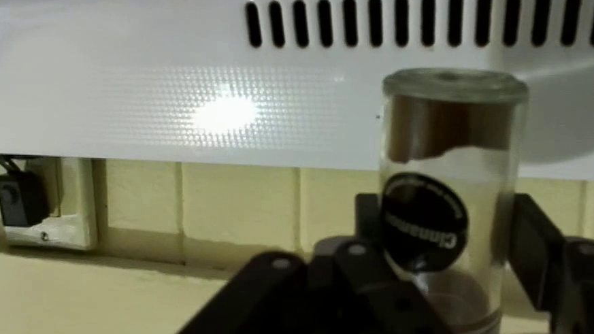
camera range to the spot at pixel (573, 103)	19.5 centimeters
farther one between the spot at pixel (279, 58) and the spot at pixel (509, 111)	the spot at pixel (279, 58)
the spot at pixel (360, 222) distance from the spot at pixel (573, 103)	11.6 centimeters
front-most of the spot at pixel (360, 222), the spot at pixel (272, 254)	the spot at pixel (272, 254)
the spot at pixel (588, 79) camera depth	18.9 centimeters
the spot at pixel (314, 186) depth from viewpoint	30.5 centimeters
